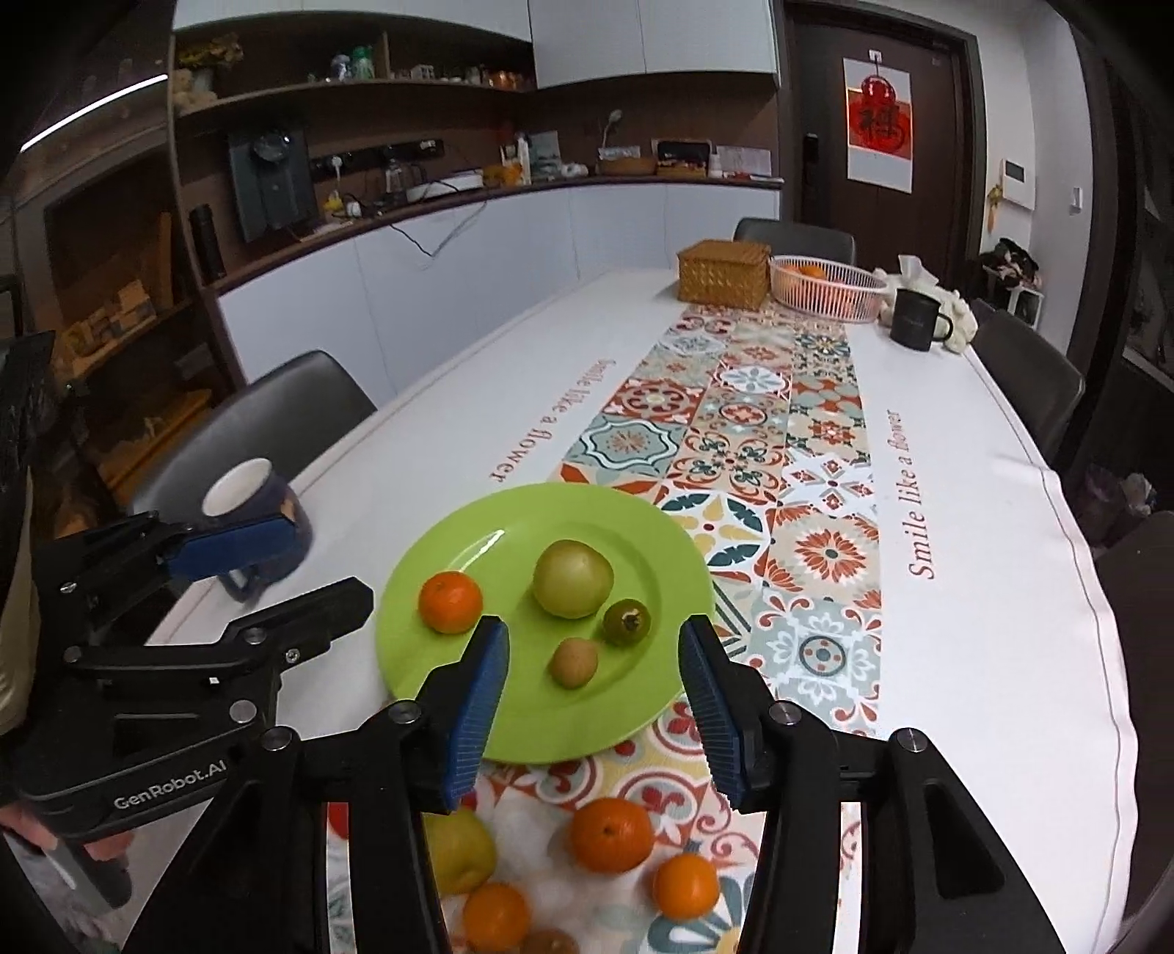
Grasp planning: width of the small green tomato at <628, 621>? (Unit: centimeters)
Roughly 2.7 centimeters.

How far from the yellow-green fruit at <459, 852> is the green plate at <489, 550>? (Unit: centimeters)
Best guess: 22.0 centimeters.

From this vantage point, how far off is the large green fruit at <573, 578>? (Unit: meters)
I'd estimate 0.261 meters.

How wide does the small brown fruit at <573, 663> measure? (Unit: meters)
Just about 0.026 meters.

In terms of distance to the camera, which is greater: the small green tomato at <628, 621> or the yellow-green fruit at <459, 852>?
The small green tomato.

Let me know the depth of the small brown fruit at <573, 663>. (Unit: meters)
The depth is 0.240 meters.

